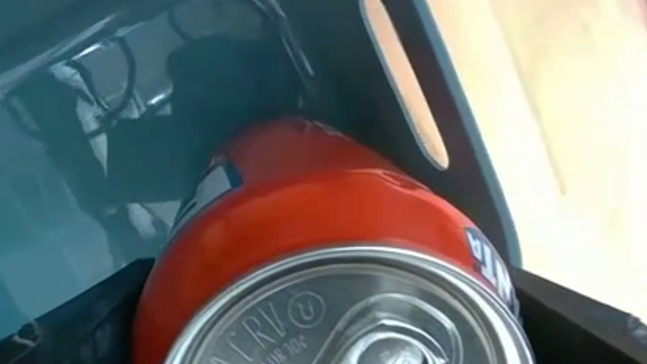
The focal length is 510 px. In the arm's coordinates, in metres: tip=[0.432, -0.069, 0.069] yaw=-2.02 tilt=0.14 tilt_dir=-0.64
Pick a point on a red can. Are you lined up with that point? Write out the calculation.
Red can: pixel (302, 192)
Where the gripper would land: (328, 287)
Gap right in the picture ≈ -0.008 m
Gap up in the picture ≈ 0.026 m
Picture right, in the arm's axes = (cos(yaw), sin(yaw)) = (cos(-2.02), sin(-2.02)) = (-0.434, -0.901)
Picture up, in the arm's axes = (-sin(yaw), cos(yaw)) = (0.901, -0.434)
Move = gap right × picture right + gap up × picture up = -0.008 × (-0.434, -0.901) + 0.026 × (0.901, -0.434) = (0.027, -0.004) m
New position = tip + move = (0.432, -0.069) + (0.027, -0.004) = (0.459, -0.073) m
Distance to move = √(0.027² + (-0.004)²) = 0.027 m
Lined up (within 0.02 m)? 0.027 ≥ 0.02, so no
